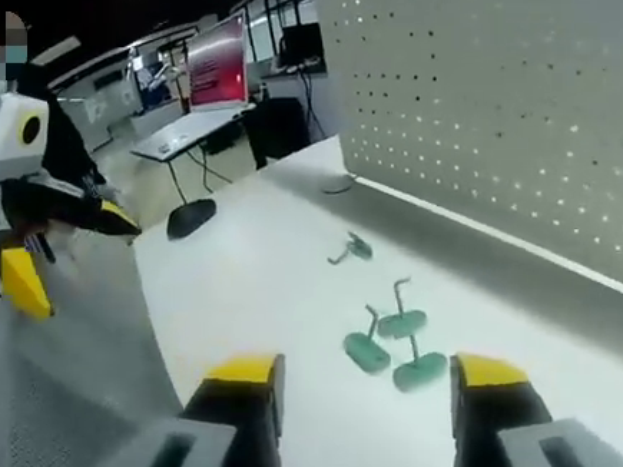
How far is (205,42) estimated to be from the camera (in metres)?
0.71

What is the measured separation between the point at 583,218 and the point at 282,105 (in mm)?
2634

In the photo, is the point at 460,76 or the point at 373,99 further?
the point at 373,99

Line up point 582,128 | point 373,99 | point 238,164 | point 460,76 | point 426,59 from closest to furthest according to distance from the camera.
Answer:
point 582,128
point 460,76
point 426,59
point 373,99
point 238,164

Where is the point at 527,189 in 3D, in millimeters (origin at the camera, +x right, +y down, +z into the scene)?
(217, -42, 248)

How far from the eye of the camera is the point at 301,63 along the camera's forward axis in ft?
8.81

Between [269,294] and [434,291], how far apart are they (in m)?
0.18

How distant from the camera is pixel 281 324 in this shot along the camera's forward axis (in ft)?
0.97

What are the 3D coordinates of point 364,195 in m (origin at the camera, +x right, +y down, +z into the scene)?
(0.080, -0.058, 0.454)

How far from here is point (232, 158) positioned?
3143 mm

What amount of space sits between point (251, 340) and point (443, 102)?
31.8 cm

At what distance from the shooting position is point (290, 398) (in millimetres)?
227

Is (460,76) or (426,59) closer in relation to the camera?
(460,76)

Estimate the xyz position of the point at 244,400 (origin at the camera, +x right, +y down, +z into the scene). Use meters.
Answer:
(-0.022, 0.050, 0.081)

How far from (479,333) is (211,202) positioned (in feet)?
1.51

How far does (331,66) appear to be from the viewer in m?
0.40

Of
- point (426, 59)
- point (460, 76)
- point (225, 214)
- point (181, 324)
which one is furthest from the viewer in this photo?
point (225, 214)

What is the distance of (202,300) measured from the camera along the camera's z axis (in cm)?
34.8

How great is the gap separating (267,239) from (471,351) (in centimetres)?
29.5

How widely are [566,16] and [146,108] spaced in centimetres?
532.9

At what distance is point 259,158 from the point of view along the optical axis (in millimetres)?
923

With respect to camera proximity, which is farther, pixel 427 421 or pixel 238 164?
pixel 238 164

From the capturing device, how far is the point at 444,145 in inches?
12.29
